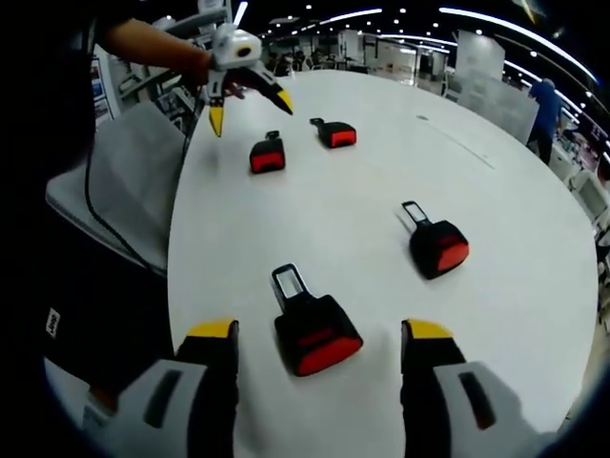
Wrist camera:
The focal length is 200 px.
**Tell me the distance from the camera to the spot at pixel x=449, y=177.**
About 10.0 inches.

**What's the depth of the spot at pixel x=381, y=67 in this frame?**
It's roughly 160.1 inches from the lens.

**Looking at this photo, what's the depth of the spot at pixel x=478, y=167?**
10.9 inches.

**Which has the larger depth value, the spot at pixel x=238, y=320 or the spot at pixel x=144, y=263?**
That's the spot at pixel x=144, y=263.

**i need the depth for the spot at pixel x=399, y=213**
The depth is 8.3 inches.

